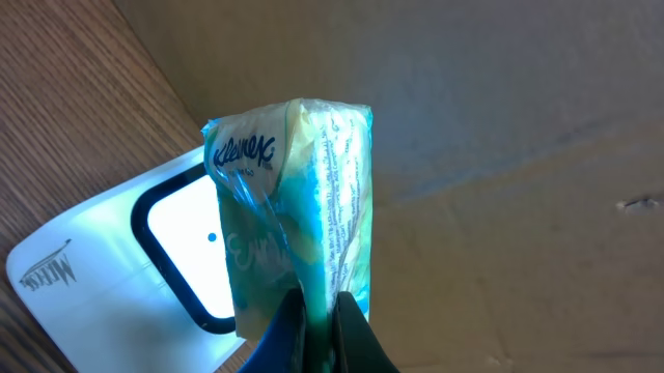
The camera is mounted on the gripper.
The point at (47, 168) is more remote from the camera than the point at (331, 286) by 0.10 metres.
From the lens, the point at (74, 191) is about 0.19 metres away.
Seen from the camera, the point at (130, 312) lies at a depth of 0.14 metres.
